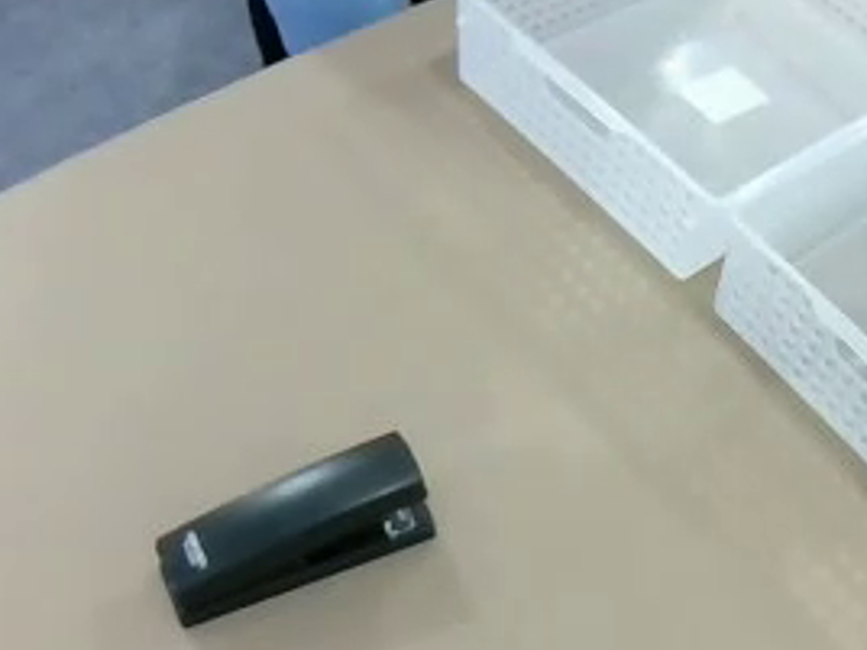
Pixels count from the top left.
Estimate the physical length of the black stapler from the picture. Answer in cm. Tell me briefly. Around 11.4 centimetres long.
